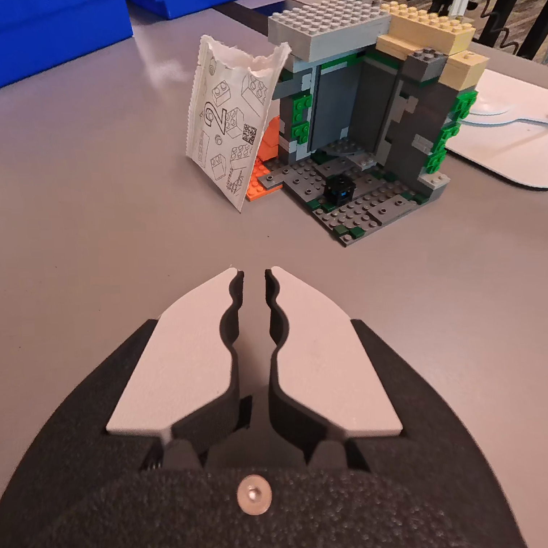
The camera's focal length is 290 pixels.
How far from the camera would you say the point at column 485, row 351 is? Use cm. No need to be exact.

17 cm

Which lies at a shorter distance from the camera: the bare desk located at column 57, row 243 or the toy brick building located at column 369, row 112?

the bare desk

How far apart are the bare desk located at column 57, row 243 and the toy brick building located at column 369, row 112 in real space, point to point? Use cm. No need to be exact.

27 cm

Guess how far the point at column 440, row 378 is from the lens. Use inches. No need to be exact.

6 in

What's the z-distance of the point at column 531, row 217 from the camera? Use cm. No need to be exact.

23 cm

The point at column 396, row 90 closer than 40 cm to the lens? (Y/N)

Y

